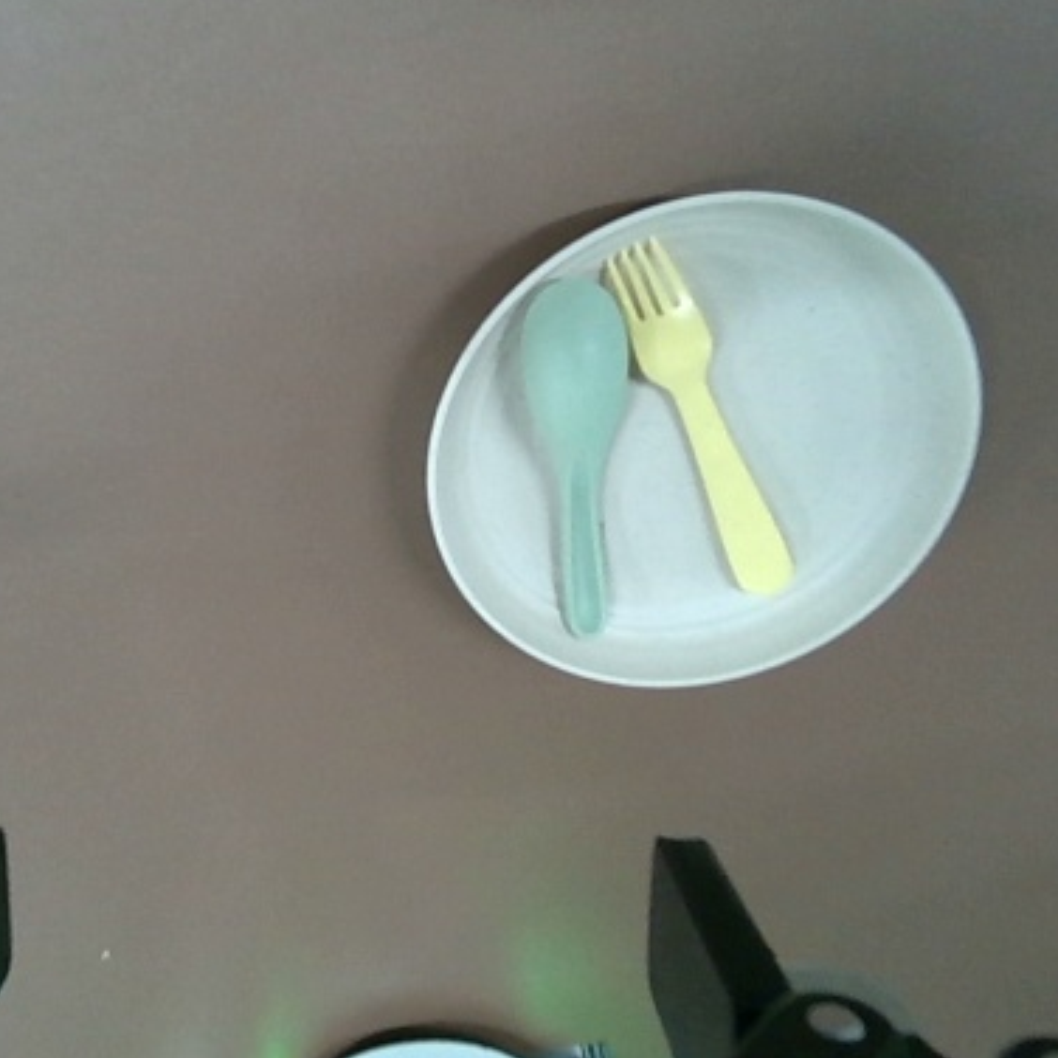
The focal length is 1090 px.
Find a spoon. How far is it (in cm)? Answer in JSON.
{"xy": [575, 341], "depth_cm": 36.7}
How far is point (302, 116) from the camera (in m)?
0.35
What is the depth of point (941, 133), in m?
0.36
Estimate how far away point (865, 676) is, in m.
0.47
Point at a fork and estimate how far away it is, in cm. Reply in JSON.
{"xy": [668, 333], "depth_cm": 37.5}
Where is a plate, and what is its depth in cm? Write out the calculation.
Location: (845, 375)
Endpoints: (448, 568), (959, 313)
Size in pixels = √((959 − 448)² + (568 − 313)²) = 571 px
Actual size ≈ 19.8 cm
Distance = focal length × actual size ÷ size in pixels = 1090 × 19.8 ÷ 571 = 37.8 cm
